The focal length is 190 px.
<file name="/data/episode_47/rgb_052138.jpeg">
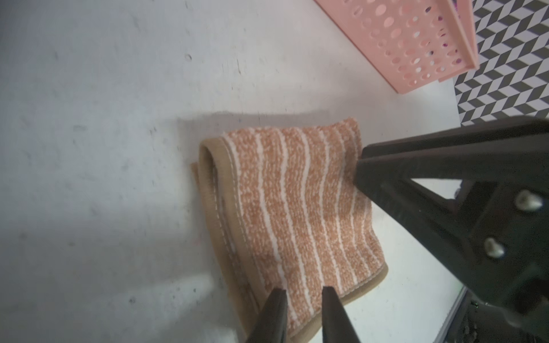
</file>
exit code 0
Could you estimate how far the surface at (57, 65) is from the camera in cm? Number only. 7.7
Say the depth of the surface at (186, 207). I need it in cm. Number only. 9.8
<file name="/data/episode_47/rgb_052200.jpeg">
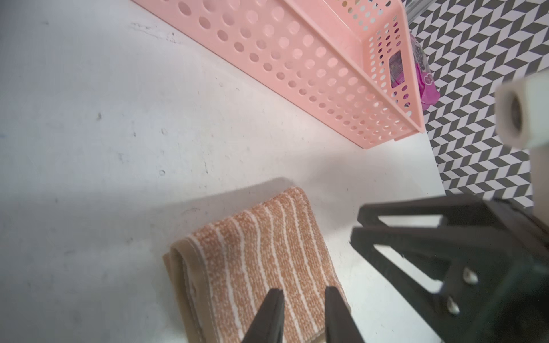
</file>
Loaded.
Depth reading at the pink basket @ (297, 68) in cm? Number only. 19.3
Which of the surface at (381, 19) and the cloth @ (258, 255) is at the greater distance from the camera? surface at (381, 19)
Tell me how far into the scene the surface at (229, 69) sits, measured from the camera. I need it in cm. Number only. 19.6
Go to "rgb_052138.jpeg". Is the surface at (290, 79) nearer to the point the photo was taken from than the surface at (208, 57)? no
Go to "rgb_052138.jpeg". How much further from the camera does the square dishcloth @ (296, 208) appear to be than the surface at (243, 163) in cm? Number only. 2.2
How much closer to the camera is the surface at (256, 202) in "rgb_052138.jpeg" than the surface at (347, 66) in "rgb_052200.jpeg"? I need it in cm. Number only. 8.4
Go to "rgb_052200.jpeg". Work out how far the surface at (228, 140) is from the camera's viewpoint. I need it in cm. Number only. 17.7
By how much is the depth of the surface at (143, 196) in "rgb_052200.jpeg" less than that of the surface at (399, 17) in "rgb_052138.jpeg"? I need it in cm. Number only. 5.7
